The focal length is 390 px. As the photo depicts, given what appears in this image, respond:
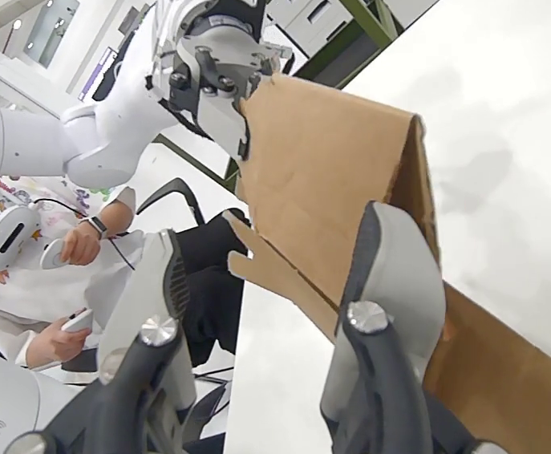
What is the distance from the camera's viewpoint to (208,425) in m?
0.874

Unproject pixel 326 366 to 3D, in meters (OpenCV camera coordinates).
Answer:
(0.048, 0.128, 0.357)

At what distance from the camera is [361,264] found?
0.303 feet

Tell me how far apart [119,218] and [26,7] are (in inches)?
219.37

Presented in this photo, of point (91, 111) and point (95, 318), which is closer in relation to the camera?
point (91, 111)

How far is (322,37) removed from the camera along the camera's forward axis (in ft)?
4.932

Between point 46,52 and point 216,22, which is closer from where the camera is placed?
point 216,22

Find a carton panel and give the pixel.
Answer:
(325, 161)

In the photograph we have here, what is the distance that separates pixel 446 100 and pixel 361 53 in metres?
0.641

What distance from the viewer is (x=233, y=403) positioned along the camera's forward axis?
1.450 feet

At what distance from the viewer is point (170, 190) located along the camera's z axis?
3.460 ft

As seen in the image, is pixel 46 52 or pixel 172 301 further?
pixel 46 52

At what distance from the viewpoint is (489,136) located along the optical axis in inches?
12.95

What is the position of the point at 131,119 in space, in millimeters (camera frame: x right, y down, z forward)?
(-174, -133, 460)

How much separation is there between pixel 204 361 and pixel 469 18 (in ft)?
2.526

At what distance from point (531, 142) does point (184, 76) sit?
27.0 cm

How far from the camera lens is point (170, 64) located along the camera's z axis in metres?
0.284

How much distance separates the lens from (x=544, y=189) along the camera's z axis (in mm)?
268
